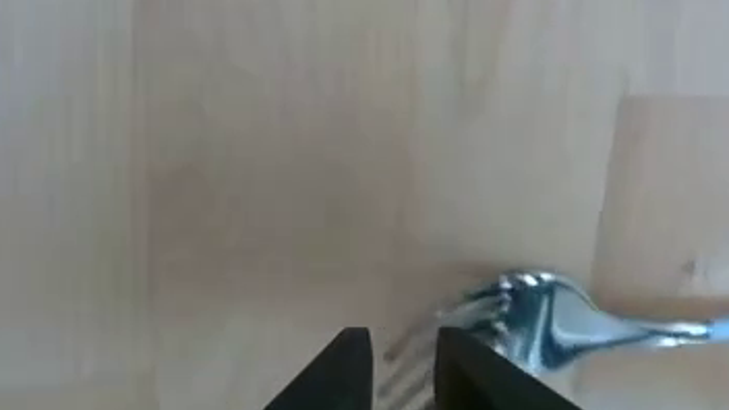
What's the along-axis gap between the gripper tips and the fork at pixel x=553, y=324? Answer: around 36 mm
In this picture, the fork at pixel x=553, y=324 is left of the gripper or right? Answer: right
